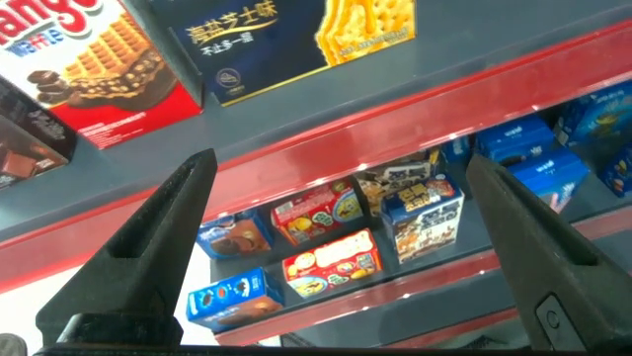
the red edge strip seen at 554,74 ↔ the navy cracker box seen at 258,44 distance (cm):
19.8
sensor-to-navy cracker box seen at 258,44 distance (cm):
22.1
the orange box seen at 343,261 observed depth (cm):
49.7
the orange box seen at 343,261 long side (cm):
14.7
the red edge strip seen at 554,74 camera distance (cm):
21.0
